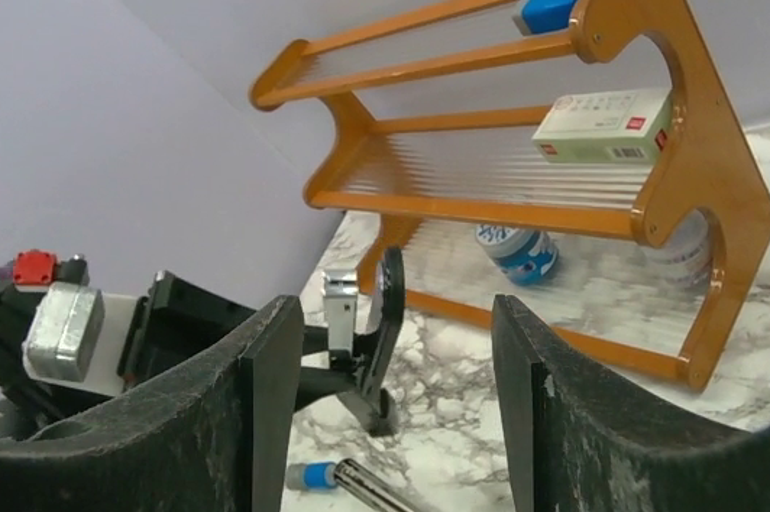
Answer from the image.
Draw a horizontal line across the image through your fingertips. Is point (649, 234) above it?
Yes.
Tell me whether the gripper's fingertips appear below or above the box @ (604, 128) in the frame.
The gripper's fingertips appear below the box @ (604, 128) in the frame.
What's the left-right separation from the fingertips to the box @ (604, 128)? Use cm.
It comes to 14.8 cm to the right.
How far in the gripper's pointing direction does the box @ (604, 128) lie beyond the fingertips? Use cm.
Around 29.2 cm to go.
